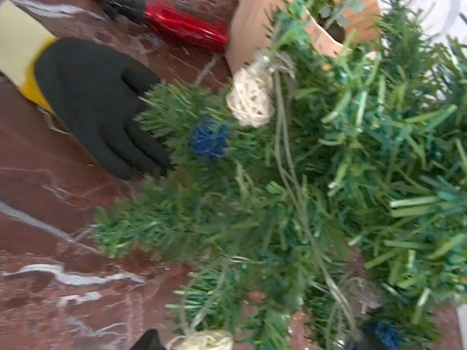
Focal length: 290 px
### Scanning upward from the bottom edge of the image, which of the red spray bottle at (178, 25) or the glove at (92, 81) do you hit last?
the red spray bottle

### After turning the printed photo 180 degrees, which side of the glove is the red spray bottle at (178, 25) on, right or left?
left

### Split the photo with one vertical cut so the glove and the red spray bottle at (178, 25) land in different parts: is the red spray bottle at (178, 25) in the left or right part?
right

### Going from the bottom of the image toward the top, which do you get to later: the red spray bottle at (178, 25) or the glove?
the red spray bottle

